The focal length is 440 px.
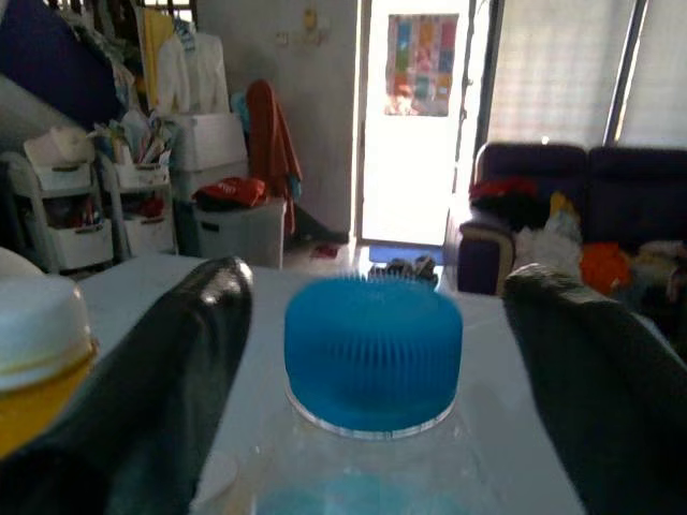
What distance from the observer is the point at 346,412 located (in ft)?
0.25

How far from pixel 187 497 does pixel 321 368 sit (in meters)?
0.03

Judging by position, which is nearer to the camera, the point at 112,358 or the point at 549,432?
the point at 112,358

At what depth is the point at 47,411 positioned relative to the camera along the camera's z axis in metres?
0.11

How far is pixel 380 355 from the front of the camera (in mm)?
74

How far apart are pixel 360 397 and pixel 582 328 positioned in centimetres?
3.9

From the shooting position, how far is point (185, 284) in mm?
84

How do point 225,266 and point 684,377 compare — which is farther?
point 225,266

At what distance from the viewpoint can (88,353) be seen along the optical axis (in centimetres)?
11.9

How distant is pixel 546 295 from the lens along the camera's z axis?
8.3 centimetres

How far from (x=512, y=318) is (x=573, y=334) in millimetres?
14

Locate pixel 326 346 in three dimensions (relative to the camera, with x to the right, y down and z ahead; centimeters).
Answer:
(-0.3, 1.7, 7.6)

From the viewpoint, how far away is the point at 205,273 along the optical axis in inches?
3.45

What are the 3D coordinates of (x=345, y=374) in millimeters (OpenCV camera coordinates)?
(0, 21, 75)

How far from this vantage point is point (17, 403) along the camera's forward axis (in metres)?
0.11

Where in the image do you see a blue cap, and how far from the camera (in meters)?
[371, 354], 0.074 meters

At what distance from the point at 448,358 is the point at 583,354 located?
0.072 ft
